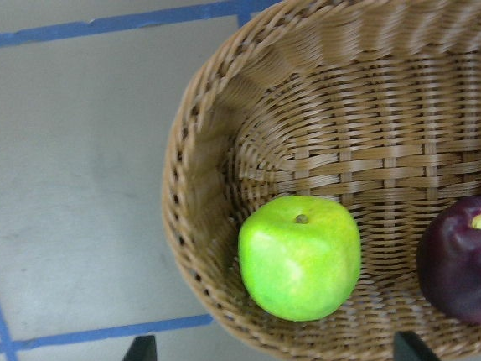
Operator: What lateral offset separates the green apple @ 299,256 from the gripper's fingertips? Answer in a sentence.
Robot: The horizontal offset in the image from the tool tip to the green apple @ 299,256 is 2.2 cm right.
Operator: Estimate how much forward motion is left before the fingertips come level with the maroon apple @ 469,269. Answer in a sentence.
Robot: The forward distance from the fingertips along the gripper's pointing direction to the maroon apple @ 469,269 is 9.0 cm.
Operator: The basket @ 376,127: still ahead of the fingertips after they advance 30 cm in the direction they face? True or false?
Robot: false
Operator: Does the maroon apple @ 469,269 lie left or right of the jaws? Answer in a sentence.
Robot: In the photo, the maroon apple @ 469,269 is found to the right of the gripper.
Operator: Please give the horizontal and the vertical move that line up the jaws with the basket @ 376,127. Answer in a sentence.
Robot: To face the basket @ 376,127 head-on, the hand should translate 8.5 cm right and 9.7 cm up.
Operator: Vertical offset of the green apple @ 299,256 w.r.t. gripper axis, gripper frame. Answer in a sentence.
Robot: In the wrist camera image, the vertical offset of the green apple @ 299,256 from the gripper's pointing line is 1.6 cm up.
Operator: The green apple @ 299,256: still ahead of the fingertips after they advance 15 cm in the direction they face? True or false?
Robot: false
